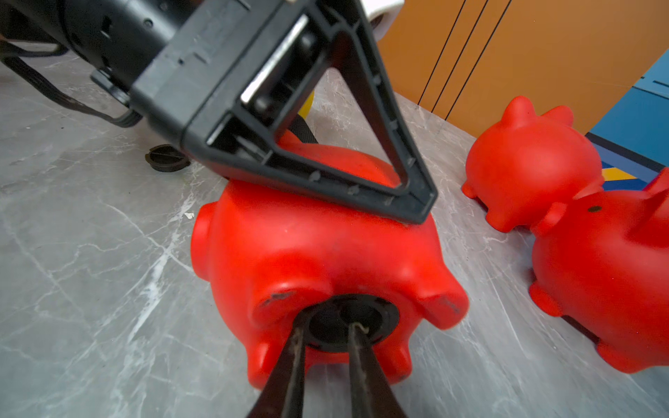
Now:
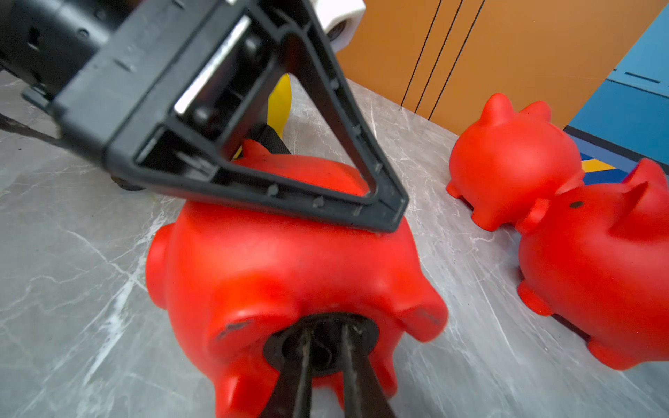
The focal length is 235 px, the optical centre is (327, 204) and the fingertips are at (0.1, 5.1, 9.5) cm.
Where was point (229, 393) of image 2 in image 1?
[260, 358]
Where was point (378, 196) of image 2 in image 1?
[409, 189]
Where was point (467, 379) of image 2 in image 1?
[476, 368]
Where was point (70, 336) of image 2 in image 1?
[115, 298]
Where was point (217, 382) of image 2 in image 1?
[250, 348]
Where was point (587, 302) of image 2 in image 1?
[598, 304]
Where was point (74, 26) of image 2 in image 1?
[141, 16]
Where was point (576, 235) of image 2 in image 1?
[592, 238]
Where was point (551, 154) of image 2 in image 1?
[571, 159]
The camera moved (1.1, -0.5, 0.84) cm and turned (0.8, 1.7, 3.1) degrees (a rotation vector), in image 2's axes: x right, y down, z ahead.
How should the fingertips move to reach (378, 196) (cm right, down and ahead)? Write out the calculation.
Match in image 1: (409, 189)
Lens distortion: small
With the camera's turn undone = (409, 189) rotated by (-0.8, -1.7, -3.1) degrees = (400, 188)
Parallax in x = 400 − 378 = 22 px
Pixels from centre = 400 − 327 = 73 px
Depth = (focal length × move right − pixels from centre × move ahead) ÷ parallax = (235 × 1.1 − 73 × 0.84) ÷ 22 = (258.5 − 61.32) ÷ 22 = 197.18 ÷ 22 = 9.0 cm
Right of the camera = (x − centre x) × depth ÷ focal length = (378 − 327) × 9.0 ÷ 235 = 2.0 cm
Down from the camera = (y − centre y) × depth ÷ focal length = (196 − 204) × 9.0 ÷ 235 = -0.3 cm
Offset = (right, down, depth) − fingertips = (2.0, -0.3, 9.0) − (0.1, 5.1, 9.5) = (1.9, -5.4, -0.5) cm
If I closed now, would that point be between the fingertips? no
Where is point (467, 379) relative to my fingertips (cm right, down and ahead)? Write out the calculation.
Match in image 1: (476, 368)
Lens distortion: small
With the camera's turn undone = (476, 368) rotated by (-0.8, -1.7, -3.1) degrees = (476, 362)
Parallax in y = 362 − 379 = -17 px
Pixels from centre = 362 − 204 = 158 px
Depth = (focal length × move down − pixels from centre × move ahead) ÷ parallax = (235 × (-0.5) − 158 × 0.84) ÷ (-17) = (-117.5 − 132.72) ÷ (-17) = -250.22 ÷ (-17) = 14.7 cm
Right of the camera ≈ 8.8 cm
Down from the camera ≈ 10.3 cm
Offset = (right, down, depth) − fingertips = (8.8, 10.3, 14.7) − (0.1, 5.1, 9.5) = (8.7, 5.2, 5.2) cm
If I closed now, would that point be between the fingertips? no
